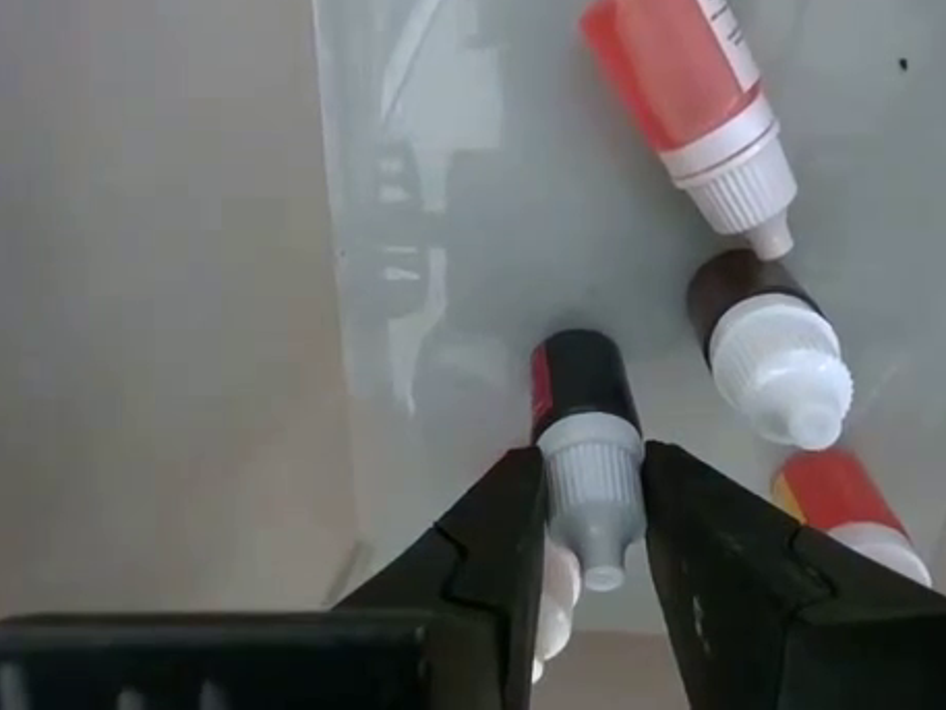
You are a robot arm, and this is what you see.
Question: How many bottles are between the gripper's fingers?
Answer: One

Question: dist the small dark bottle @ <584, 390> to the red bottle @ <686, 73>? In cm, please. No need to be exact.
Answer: 5

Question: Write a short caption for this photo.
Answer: A black gripper closes around one of several small dropper bottles lying in a clear container or on a shiny sheet.

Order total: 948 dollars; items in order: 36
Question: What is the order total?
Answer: 948 dollars

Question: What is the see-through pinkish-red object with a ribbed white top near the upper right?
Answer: A small dropper bottle

